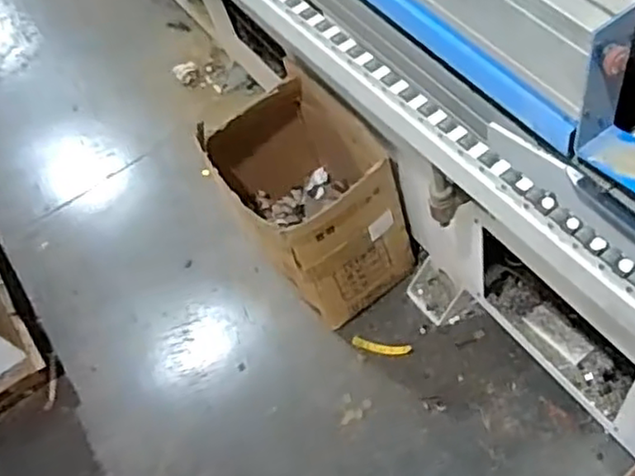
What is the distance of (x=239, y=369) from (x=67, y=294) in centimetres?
64.2

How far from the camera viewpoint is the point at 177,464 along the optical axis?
1874 millimetres

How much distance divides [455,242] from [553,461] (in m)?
0.63

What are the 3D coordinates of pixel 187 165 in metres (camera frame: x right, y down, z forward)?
(-0.495, -0.279, 2.782)

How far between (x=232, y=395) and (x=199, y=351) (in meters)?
0.20

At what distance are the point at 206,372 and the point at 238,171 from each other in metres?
0.62

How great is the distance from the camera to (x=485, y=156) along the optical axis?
1047 mm

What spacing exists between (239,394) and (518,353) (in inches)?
32.56

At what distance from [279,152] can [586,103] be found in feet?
4.35

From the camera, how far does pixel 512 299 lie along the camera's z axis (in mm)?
1930

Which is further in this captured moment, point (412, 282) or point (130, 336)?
point (130, 336)

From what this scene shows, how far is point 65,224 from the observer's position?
2408 mm

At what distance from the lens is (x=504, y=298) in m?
1.95

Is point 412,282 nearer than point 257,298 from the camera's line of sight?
Yes

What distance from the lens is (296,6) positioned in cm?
138.2

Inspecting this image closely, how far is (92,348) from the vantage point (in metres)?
2.18

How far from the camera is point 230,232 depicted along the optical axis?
226.1 centimetres

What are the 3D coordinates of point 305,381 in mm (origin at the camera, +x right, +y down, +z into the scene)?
(-27, 425, 1928)

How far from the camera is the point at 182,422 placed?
6.433 feet

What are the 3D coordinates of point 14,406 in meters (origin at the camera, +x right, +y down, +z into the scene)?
(-0.891, 0.516, 2.119)
